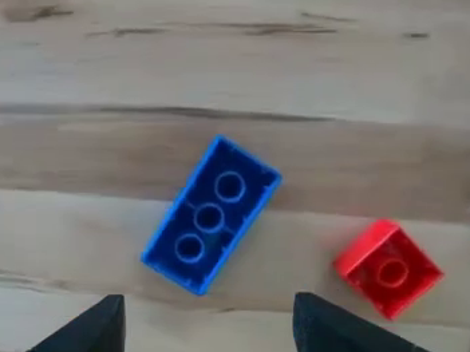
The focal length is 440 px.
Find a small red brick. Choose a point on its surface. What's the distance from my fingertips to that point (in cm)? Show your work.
Where the fingertips would meet: at (215, 311), depth ≈ 10.9 cm
Small red brick: at (390, 268), depth ≈ 19.3 cm
Forward = object depth - fingertip depth = 19.3 - 10.9 = 8.4 cm
Right of the fingertips ≈ 8.6 cm
Down from the fingertips ≈ -0.5 cm
Straight-line distance = sqrt(forward^2 + right^2 + down^2) = sqrt(8.4^2 + 8.6^2 + (-0.5)^2) = 12.0 cm
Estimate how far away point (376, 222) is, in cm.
20.6
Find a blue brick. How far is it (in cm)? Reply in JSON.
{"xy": [213, 214], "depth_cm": 19.3}
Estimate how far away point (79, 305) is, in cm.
22.5
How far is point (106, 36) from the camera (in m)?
0.193
